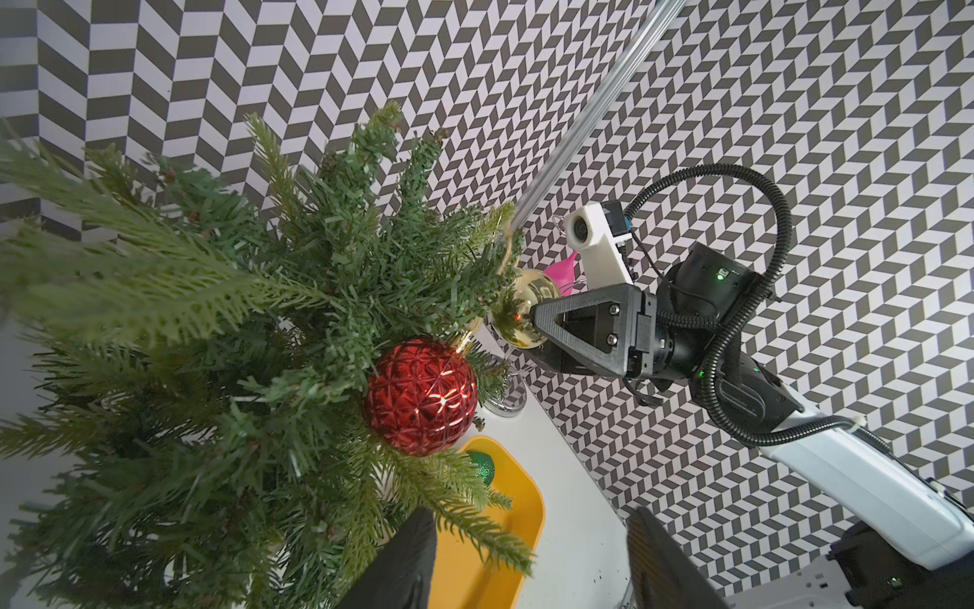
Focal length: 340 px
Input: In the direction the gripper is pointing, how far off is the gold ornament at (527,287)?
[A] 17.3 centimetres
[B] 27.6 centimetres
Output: A
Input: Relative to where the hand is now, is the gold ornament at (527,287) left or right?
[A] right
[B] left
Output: A
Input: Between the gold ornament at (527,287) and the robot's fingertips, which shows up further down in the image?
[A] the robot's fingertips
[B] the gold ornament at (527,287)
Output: A
